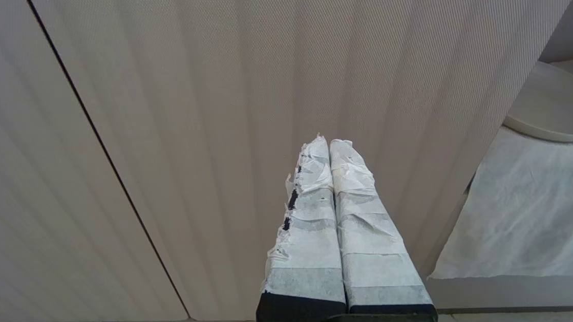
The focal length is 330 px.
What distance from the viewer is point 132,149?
1.163 ft

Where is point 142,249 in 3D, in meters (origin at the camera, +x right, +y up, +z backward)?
(-0.205, -0.127, -0.484)

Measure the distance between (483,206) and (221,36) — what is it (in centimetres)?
40.1

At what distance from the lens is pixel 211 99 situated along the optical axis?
31.3 centimetres

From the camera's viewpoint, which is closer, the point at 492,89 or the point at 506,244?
the point at 492,89

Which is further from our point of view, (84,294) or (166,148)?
(84,294)

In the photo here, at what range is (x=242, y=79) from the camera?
0.981 ft

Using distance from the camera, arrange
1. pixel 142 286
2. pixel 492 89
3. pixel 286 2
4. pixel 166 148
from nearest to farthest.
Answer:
pixel 286 2 → pixel 492 89 → pixel 166 148 → pixel 142 286

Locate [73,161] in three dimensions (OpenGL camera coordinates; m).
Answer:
(-0.227, 0.000, -0.366)

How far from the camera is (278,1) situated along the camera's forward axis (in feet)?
0.835

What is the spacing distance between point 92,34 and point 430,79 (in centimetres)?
28.6

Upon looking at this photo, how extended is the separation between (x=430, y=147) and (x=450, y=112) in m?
0.046

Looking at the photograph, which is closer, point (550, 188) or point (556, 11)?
point (556, 11)

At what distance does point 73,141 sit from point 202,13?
0.196 meters

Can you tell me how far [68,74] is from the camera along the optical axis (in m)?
0.296

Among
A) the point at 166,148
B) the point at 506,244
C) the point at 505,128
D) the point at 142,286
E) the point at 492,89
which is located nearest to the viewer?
the point at 492,89

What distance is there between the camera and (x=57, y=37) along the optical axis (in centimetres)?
27.4

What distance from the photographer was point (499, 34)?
0.893ft

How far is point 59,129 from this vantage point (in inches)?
13.28

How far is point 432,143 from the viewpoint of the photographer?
351 millimetres

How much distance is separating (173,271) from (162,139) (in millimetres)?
276

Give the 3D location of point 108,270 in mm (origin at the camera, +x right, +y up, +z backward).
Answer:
(-280, -172, -531)

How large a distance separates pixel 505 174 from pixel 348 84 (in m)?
0.270
